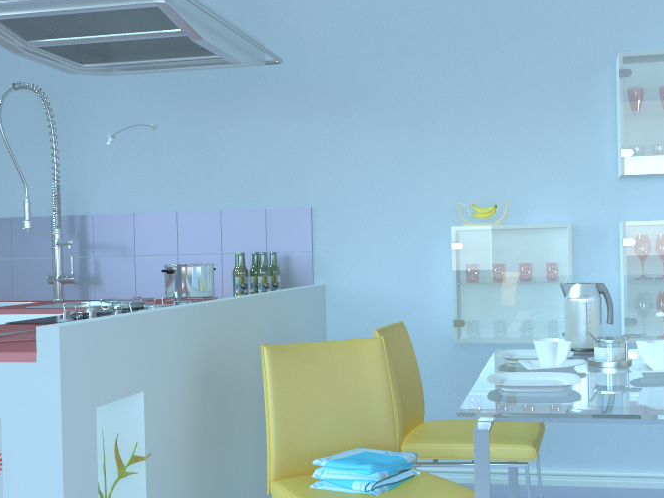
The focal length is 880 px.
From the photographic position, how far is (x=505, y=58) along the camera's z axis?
11.3 ft

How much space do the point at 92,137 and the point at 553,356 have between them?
7.77 ft

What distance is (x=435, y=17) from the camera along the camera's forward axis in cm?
352

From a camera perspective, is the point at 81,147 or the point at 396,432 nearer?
the point at 396,432

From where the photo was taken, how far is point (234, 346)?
262 cm

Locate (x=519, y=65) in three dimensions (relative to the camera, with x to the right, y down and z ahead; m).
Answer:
(0.73, -0.72, 3.43)

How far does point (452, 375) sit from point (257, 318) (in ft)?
3.37

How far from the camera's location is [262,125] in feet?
12.1

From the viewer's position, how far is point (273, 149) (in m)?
3.69

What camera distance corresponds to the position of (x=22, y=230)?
3965 mm

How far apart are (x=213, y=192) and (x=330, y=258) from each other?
578mm

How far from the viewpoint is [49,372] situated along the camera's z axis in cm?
173

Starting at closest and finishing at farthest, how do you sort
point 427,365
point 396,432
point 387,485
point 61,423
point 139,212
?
point 61,423
point 387,485
point 396,432
point 427,365
point 139,212

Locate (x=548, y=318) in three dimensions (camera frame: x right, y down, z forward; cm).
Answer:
(81, 26, 325)

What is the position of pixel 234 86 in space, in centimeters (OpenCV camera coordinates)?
(-41, -68, 373)

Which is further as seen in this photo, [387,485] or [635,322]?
[635,322]

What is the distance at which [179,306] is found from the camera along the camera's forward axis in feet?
7.54

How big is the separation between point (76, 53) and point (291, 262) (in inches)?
49.6

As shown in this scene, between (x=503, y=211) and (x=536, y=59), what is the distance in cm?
61

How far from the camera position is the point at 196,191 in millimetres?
3773

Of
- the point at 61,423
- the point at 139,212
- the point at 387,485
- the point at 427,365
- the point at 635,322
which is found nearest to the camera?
the point at 61,423

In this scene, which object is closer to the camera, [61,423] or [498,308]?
[61,423]

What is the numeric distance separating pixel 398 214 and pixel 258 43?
3.36 feet
